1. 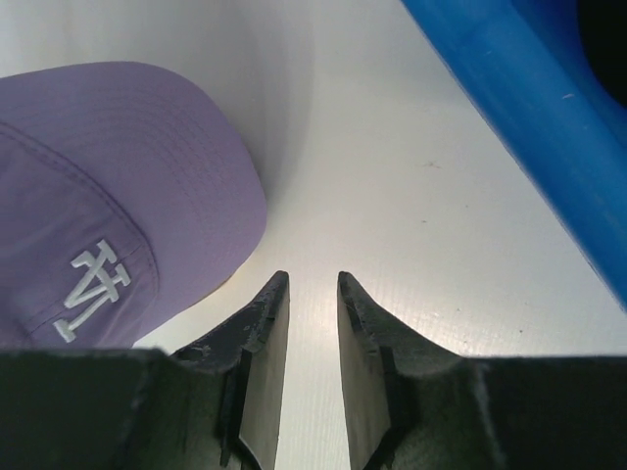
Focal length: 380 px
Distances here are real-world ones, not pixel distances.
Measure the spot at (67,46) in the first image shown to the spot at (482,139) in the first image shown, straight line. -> 15.2in
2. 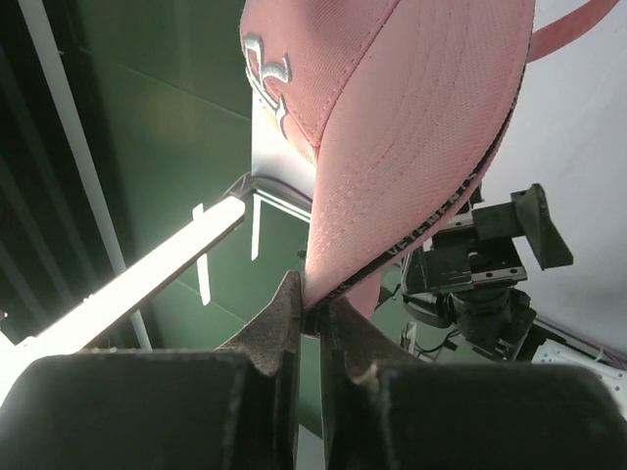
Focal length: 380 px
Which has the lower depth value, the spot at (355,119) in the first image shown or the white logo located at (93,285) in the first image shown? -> the white logo located at (93,285) in the first image shown
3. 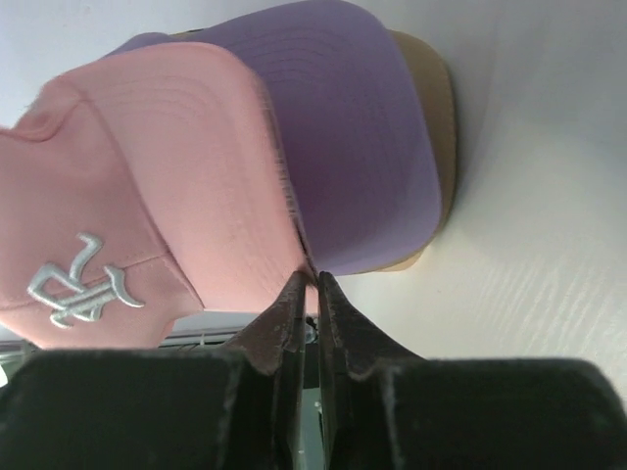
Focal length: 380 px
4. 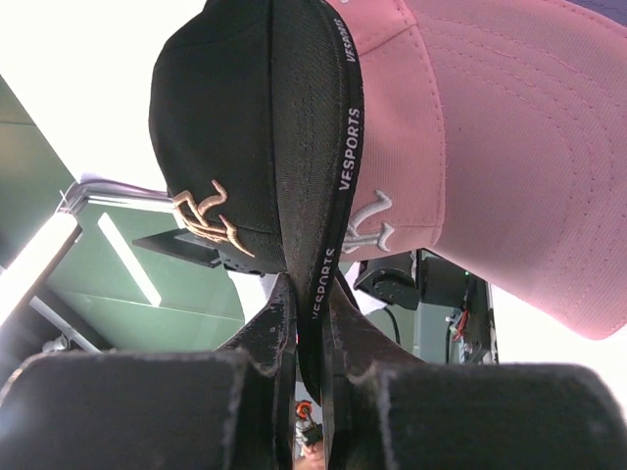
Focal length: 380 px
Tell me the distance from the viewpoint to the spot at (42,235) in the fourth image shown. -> 35.2in
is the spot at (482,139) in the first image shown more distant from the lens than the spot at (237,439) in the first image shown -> yep
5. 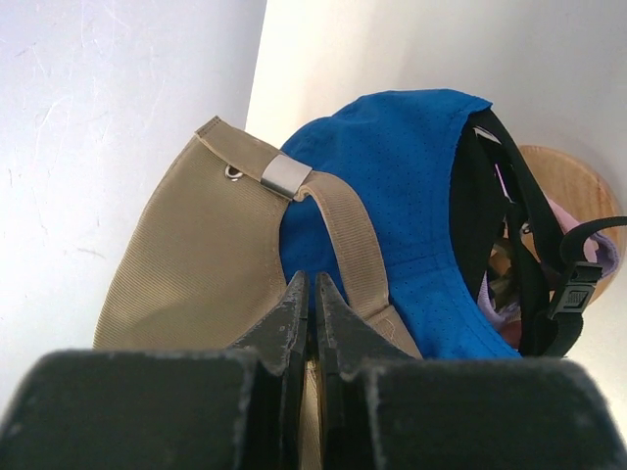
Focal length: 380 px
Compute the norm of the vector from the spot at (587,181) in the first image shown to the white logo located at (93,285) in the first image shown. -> 7.3in
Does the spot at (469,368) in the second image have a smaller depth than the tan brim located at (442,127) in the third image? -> yep
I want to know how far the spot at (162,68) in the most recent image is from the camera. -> 23.0in
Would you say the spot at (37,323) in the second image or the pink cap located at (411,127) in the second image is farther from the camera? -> the spot at (37,323) in the second image
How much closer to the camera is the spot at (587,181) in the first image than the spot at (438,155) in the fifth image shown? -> 3.1in
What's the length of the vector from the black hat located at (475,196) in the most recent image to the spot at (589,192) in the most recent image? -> 8.0in
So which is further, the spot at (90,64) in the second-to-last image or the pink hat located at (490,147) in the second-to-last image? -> the spot at (90,64) in the second-to-last image
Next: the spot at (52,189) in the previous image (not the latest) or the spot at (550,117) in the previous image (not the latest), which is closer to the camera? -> the spot at (550,117) in the previous image (not the latest)
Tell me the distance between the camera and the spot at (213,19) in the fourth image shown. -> 6.2in
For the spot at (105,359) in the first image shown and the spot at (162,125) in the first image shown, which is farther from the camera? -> the spot at (162,125) in the first image shown
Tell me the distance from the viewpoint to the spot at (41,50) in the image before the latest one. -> 28.3in
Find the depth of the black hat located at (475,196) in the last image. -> 6.2in
